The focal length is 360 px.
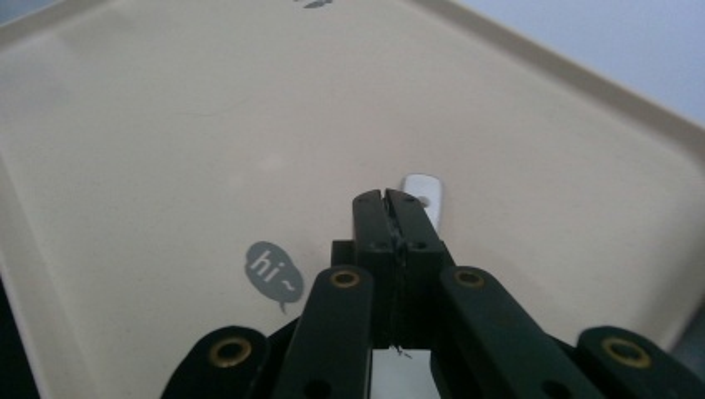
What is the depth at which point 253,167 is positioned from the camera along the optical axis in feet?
0.592

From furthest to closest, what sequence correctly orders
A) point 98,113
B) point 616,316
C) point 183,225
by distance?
point 98,113
point 183,225
point 616,316

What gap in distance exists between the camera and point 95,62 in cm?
23.4

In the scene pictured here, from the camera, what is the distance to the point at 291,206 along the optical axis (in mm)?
167

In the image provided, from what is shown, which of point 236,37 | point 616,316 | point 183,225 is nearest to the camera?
point 616,316

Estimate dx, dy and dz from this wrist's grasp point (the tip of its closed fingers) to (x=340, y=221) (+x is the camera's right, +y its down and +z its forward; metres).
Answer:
(-0.014, 0.004, 0.049)

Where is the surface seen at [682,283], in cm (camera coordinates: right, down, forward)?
(12.3, 3.1, 13.4)

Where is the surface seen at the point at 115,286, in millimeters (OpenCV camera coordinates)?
(-101, 37, 153)

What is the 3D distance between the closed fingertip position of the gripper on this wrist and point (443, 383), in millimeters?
52

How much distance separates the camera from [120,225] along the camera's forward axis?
0.552 ft

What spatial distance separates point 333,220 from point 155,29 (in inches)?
7.86

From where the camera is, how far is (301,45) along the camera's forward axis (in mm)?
226

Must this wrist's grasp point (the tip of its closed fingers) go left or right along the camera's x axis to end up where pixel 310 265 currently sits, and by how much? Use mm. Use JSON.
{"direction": "left", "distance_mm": 26}

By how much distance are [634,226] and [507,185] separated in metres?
0.052

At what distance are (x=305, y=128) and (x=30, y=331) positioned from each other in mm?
141

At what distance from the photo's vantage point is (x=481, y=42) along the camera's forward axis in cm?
21.3

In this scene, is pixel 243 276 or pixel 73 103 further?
pixel 73 103

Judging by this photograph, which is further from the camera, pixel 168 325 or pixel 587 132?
pixel 587 132

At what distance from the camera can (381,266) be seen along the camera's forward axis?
0.076m

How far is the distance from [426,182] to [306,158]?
6.0 centimetres

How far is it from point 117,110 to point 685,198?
289mm

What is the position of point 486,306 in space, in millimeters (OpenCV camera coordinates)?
(23, 19, 63)

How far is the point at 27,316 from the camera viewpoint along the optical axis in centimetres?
13.8

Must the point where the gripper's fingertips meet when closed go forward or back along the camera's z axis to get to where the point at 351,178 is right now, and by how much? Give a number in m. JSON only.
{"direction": "forward", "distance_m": 0.060}

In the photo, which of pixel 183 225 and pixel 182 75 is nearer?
pixel 183 225

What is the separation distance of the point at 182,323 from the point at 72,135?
13.6cm

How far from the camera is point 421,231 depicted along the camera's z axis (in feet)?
0.270
